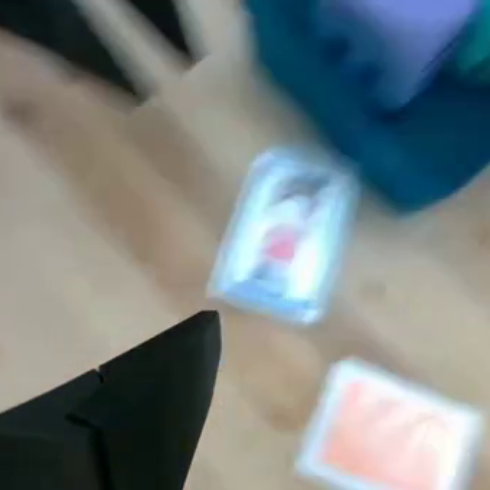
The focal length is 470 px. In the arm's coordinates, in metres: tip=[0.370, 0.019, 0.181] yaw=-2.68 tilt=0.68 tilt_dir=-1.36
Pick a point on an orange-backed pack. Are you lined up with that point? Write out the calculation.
Orange-backed pack: pixel (388, 433)
Where the gripper would land if lowered vertically: (274, 371)
Error right in the image: about 0.067 m
Error up in the image: about -0.036 m
Image right, in the arm's axes = (cos(yaw), sin(yaw)) = (cos(-2.68), sin(-2.68)) = (-0.895, -0.445)
Image up, in the arm's axes = (-sin(yaw), cos(yaw)) = (0.445, -0.895)
Move = error right * image right + error up * image up = 0.067 * (-0.895, -0.445) + (-0.036) * (0.445, -0.895) = (-0.076, 0.002) m
Target = tip + move = (0.370, 0.019) + (-0.076, 0.002) = (0.294, 0.021) m
Distance to move = sqrt((-0.076)^2 + 0.002^2) = 0.076 m
Lined up (within 0.02 m)? 0.076 >= 0.02, so no
